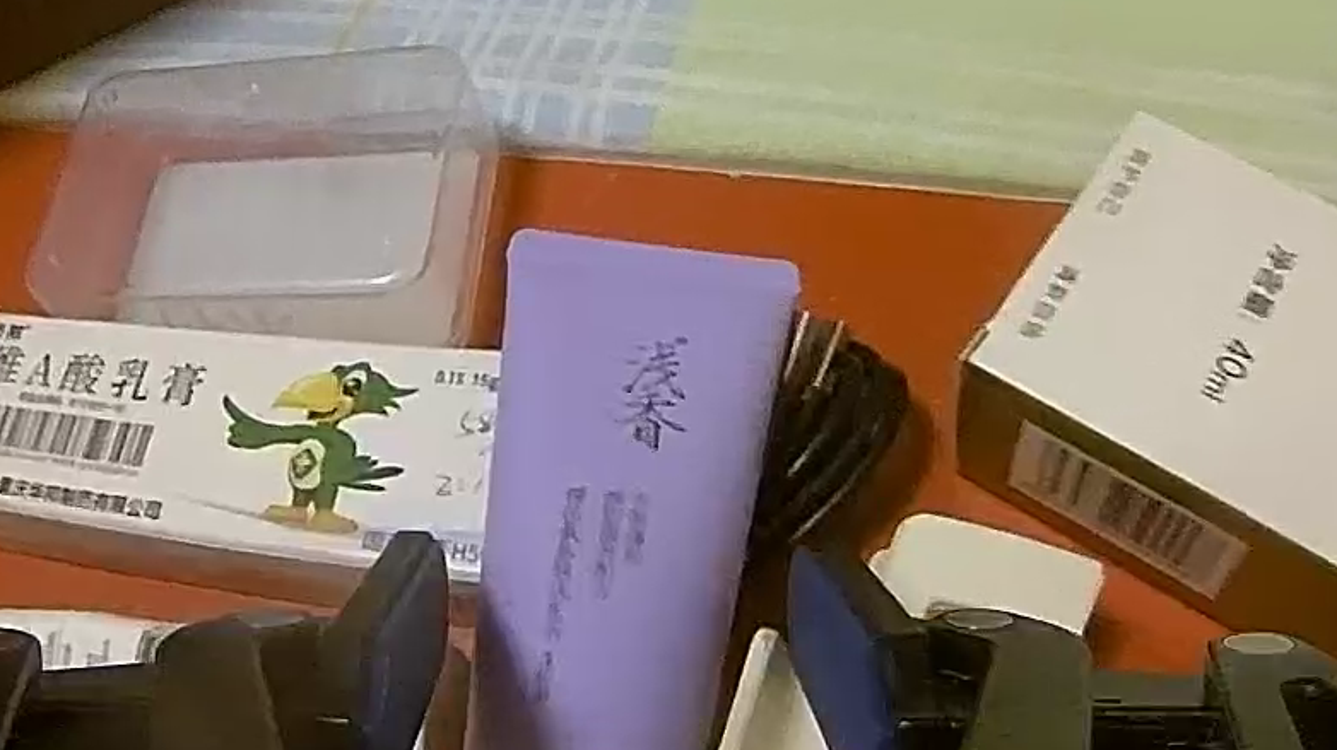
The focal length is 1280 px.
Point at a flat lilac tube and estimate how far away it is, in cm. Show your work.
Location: (618, 547)
Endpoints: (481, 571), (737, 596)
Apparent size = sqrt((737 - 481)^2 + (596 - 571)^2) = 257 px
Real size: about 3.4 cm
Distance = focal length * real size / apparent size = 1280 * 3.4 / 257 = 16.9 cm
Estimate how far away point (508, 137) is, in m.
0.259
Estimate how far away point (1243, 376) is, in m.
0.170
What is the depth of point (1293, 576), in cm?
16.0
